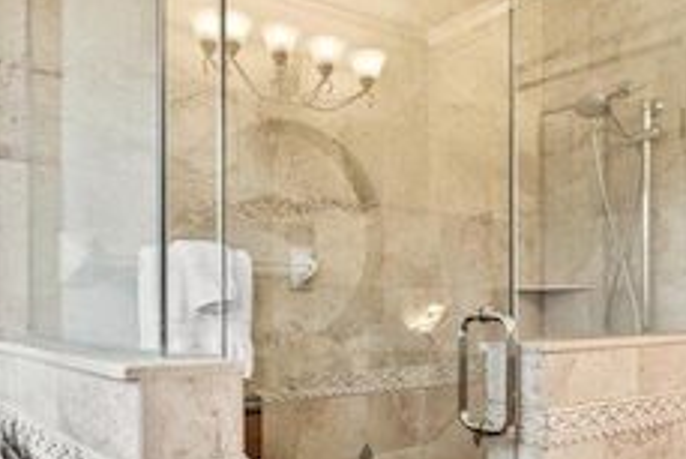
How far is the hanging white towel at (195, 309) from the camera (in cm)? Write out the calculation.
Edges: (141, 248), (253, 373)
True span ≈ 28.5 cm
Span in the image = sqrt((253 - 141)^2 + (373 - 248)^2) = 168 px
Focal length ≈ 720 px
Distance = focal length * true span / span in the image = 720 * 28.5 / 168 = 122.1 cm
